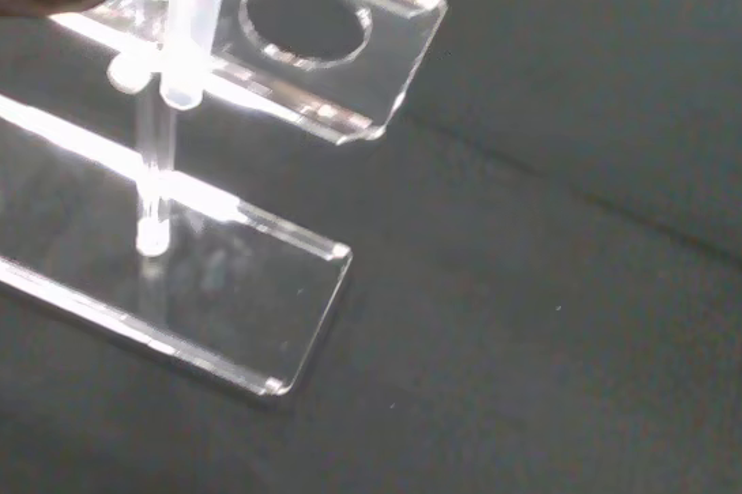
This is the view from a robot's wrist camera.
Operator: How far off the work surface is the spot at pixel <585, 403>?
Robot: 0.000m
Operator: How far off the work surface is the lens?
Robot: 0.384m
